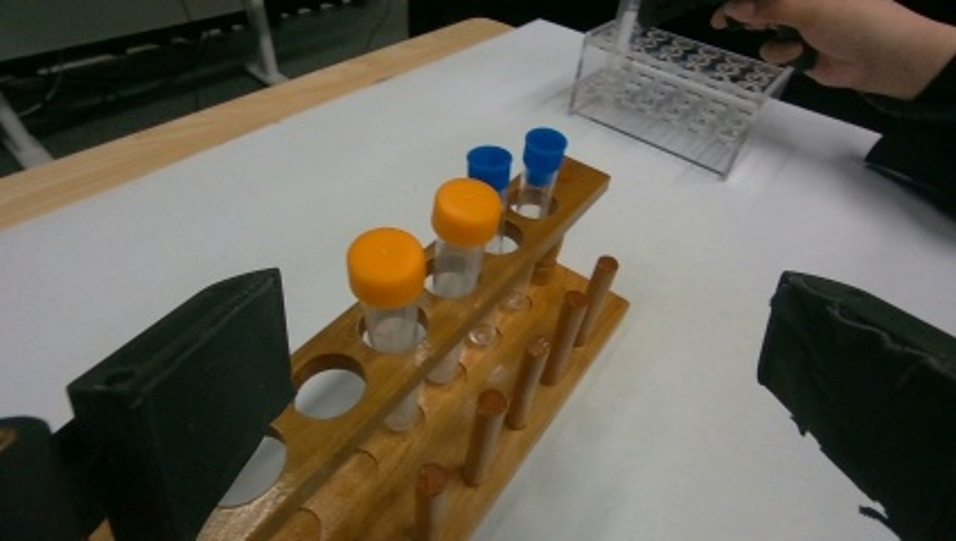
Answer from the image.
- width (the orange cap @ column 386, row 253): 0.020 metres
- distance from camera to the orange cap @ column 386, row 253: 0.130 metres
